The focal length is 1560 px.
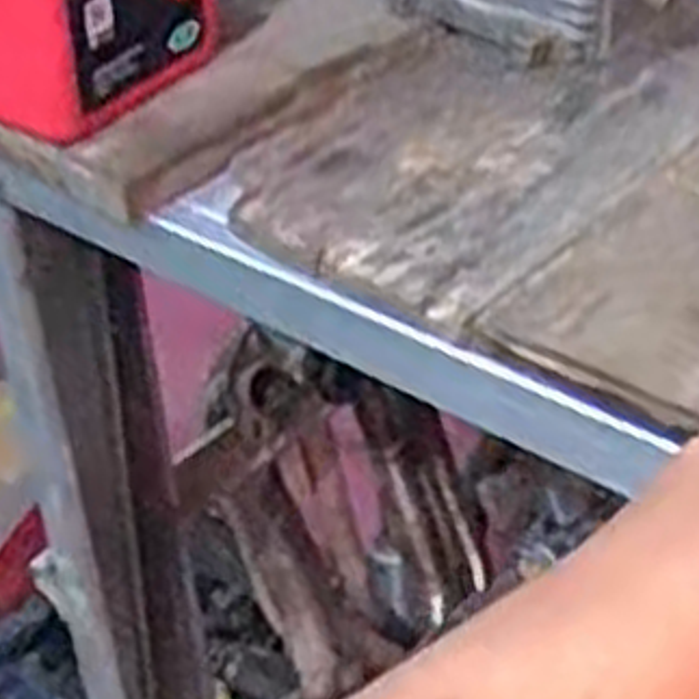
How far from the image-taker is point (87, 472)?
84.5cm

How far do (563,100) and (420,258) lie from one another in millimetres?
141

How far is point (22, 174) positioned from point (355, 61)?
0.162 m

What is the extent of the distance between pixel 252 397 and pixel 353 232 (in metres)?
0.383

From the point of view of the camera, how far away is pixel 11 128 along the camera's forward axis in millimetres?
669

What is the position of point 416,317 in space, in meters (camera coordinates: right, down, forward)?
(0.025, -0.012, 0.584)

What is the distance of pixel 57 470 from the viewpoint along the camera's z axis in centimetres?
84.3

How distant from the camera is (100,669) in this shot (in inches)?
36.31

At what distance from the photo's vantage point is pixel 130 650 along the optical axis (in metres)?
0.939

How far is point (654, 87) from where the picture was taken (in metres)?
0.707

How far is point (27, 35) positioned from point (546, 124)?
22.6 centimetres

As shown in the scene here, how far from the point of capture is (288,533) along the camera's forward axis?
1.096 m

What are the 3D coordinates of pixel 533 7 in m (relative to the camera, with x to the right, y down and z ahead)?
(0.085, -0.159, 0.725)

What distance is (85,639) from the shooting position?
0.908 meters

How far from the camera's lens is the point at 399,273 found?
59.6 centimetres

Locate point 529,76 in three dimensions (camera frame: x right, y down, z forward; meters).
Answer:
(0.082, -0.125, 0.718)
